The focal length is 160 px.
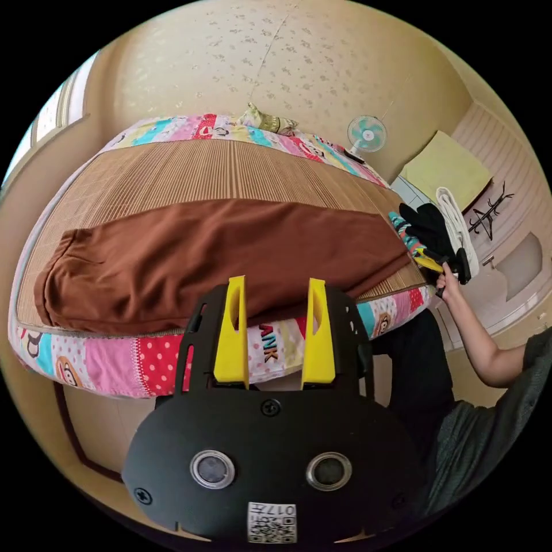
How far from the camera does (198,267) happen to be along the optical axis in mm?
284

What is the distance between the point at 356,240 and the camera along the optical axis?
0.505 metres

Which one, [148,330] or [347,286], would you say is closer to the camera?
[148,330]

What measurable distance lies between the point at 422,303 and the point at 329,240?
0.500 metres

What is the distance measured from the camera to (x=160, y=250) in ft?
0.889

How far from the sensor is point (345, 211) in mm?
601

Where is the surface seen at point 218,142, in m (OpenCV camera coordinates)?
(-0.313, -0.733, 0.632)

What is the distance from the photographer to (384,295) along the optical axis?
0.431m

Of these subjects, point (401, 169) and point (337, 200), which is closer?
point (337, 200)

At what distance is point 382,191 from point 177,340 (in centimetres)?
150.3

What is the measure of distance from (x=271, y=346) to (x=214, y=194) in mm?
434

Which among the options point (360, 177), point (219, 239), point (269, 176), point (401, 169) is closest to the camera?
point (219, 239)

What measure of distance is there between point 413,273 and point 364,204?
43.0 cm

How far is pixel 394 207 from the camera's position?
0.919m

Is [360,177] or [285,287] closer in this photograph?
[285,287]

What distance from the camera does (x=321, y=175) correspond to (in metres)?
0.755

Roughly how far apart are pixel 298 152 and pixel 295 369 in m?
1.213

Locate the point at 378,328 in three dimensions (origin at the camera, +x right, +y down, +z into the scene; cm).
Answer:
(27.5, 12.8, 38.6)

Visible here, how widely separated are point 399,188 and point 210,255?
2865mm

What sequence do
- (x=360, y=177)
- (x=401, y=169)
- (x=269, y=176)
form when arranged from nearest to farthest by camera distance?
(x=269, y=176)
(x=360, y=177)
(x=401, y=169)

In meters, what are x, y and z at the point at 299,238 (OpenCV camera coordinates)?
(0.055, -0.113, 0.412)

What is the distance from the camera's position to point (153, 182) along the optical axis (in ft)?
1.267

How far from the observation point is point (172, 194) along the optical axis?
1.236 feet
